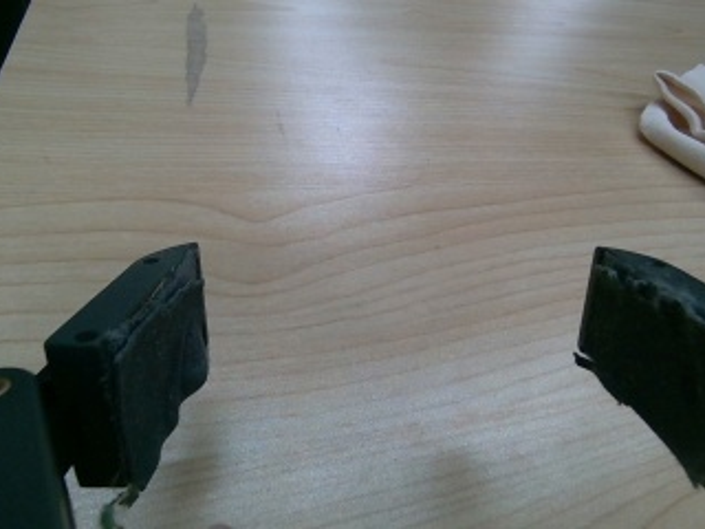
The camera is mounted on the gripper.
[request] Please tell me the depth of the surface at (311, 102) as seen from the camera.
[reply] Around 0.201 m.
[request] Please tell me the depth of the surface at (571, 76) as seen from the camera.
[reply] Around 0.260 m.
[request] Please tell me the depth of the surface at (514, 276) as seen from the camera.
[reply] Around 0.157 m.
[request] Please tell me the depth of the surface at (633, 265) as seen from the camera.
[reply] Around 0.083 m.
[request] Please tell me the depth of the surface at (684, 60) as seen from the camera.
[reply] Around 0.300 m.
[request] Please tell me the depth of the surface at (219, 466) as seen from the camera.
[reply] Around 0.105 m.
